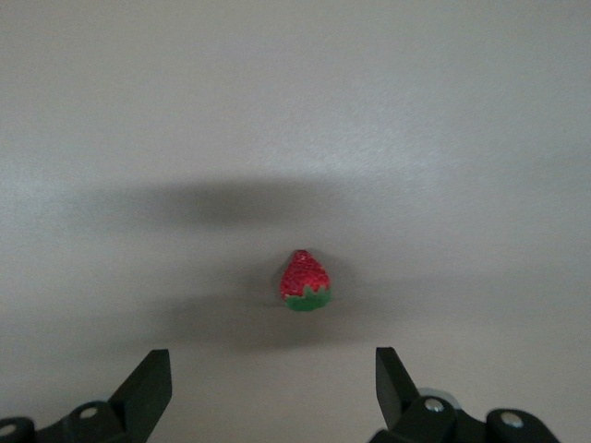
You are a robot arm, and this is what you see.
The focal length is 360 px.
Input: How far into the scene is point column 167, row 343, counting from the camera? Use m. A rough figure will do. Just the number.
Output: 0.25
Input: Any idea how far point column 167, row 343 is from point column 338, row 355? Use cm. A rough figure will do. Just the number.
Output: 12
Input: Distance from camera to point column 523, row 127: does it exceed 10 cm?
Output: yes
